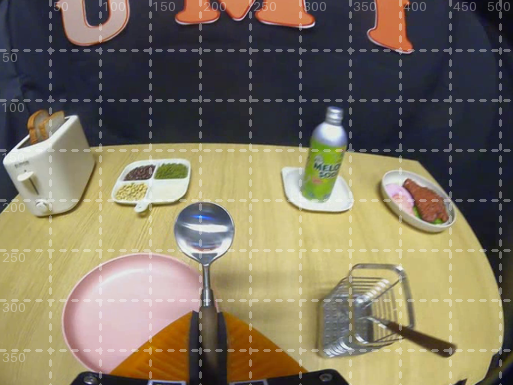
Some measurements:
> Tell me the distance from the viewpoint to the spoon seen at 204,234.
Around 16.1 centimetres.
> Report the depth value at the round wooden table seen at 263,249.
Around 37.6 centimetres.
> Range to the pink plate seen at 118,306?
Around 25.4 centimetres.
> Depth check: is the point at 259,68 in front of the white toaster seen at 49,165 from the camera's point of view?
No.
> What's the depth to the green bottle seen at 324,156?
Around 40.1 centimetres.
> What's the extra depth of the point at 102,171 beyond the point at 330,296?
Around 27.4 centimetres.
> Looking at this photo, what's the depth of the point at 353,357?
Around 22.4 centimetres.
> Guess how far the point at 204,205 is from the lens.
Around 17.5 centimetres.
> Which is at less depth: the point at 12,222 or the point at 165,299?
The point at 165,299.
